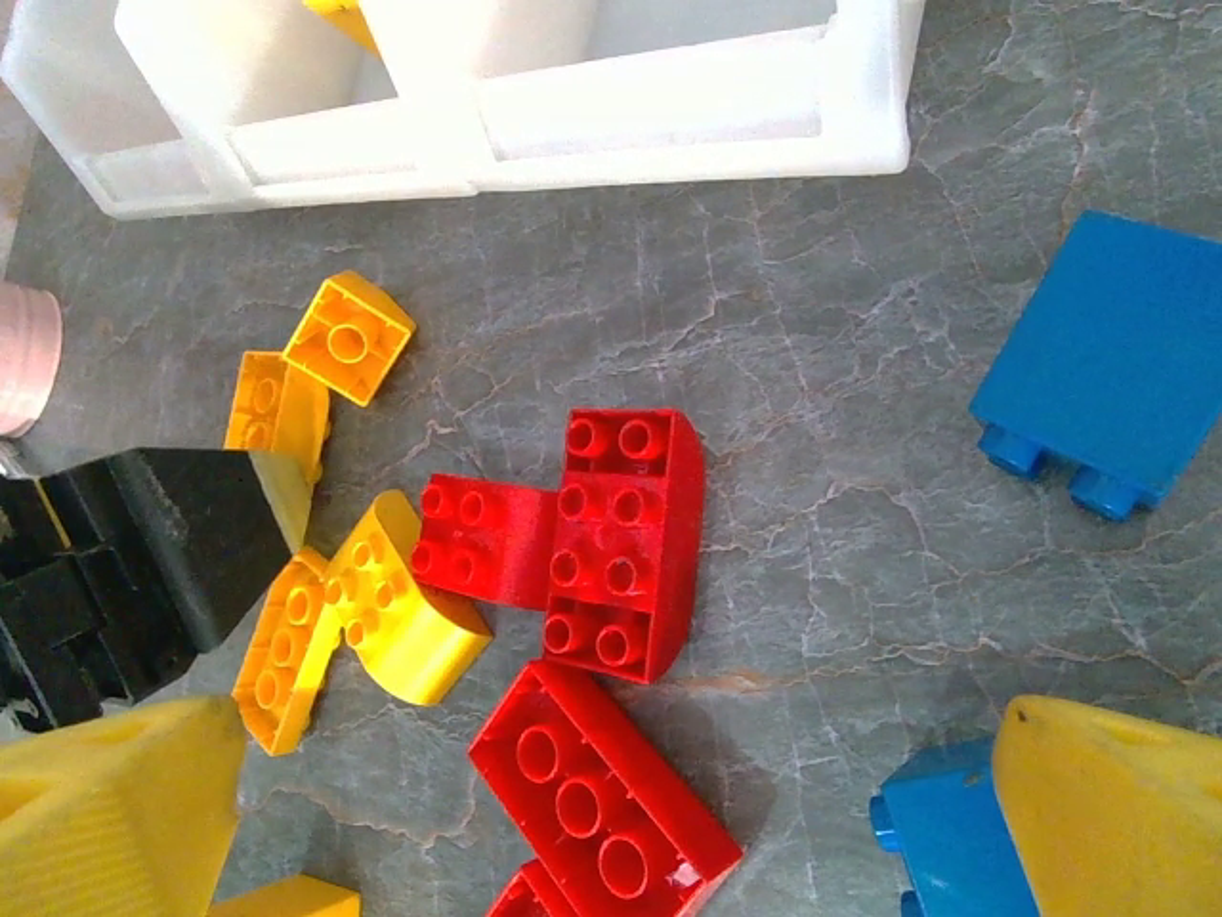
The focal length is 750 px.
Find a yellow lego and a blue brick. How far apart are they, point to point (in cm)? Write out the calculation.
Yellow lego: at (354, 333), depth ≈ 25.2 cm
Blue brick: at (1104, 381), depth ≈ 11.9 cm
Difference in the image plane ≈ 17.0 cm
Depth difference = 25.2 − 11.9 = 13.3 cm
Total distance = √(difference in the image plane² + depth difference²) = √(17.0² + 13.3²) = 21.6 cm
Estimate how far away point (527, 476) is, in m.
0.222
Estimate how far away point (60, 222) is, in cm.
46.0
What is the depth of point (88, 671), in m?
0.189
